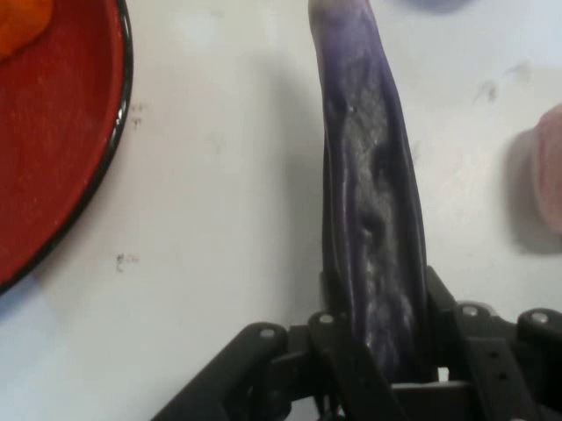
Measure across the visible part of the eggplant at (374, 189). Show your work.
True size: about 3.0 cm
Opposite edges: (323, 193), (416, 187)
Size in the image = sqrt((416 - 323)^2 + (193 - 187)^2) = 93 px
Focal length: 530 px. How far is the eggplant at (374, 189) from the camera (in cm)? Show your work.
Depth = focal length * true size / size in the image = 530 * 3.0 / 93 = 17.1 cm
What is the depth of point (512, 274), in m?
0.254
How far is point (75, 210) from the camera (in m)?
0.222
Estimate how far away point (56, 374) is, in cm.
24.3
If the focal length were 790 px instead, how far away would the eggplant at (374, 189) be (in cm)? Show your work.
Depth = focal length * true size / size in the image = 790 * 3.0 / 93 = 25.5 cm
